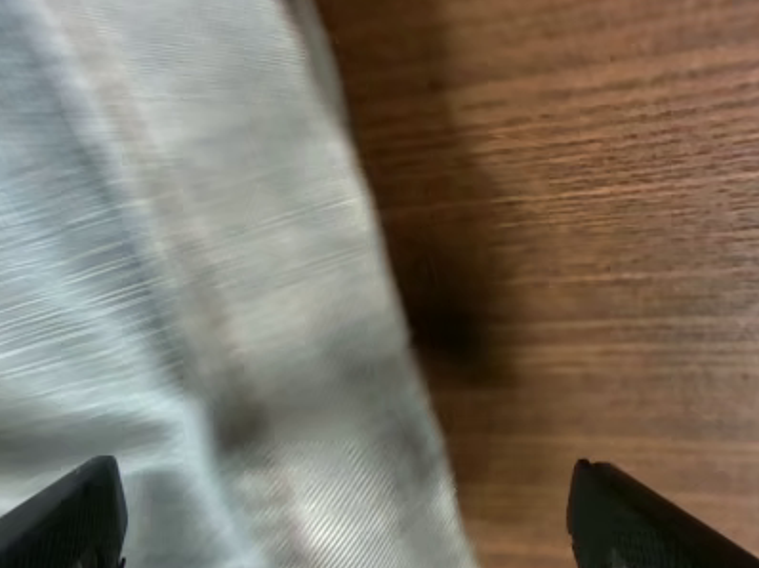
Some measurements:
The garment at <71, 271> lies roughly 3 in from the fingertips.
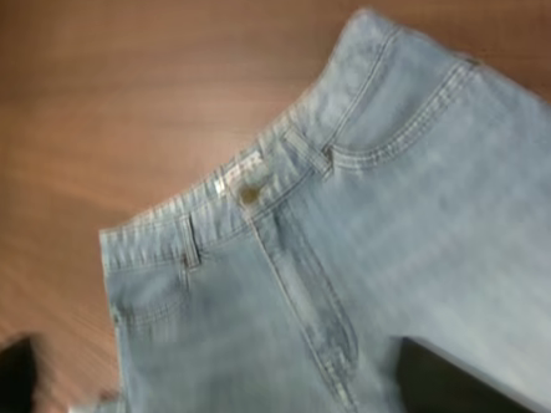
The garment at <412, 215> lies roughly 9 in from the fingertips.
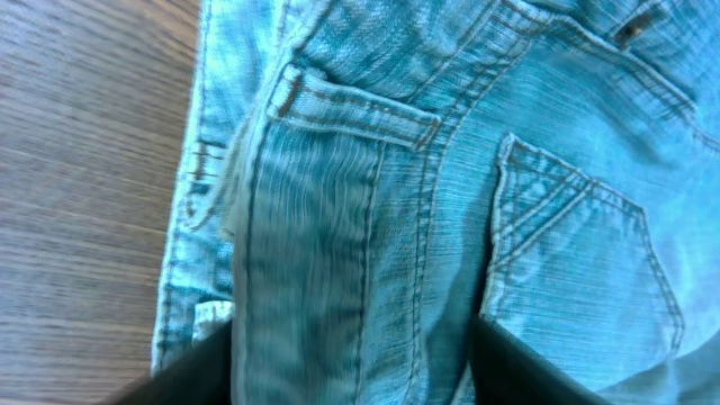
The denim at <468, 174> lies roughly 4 in from the fingertips.
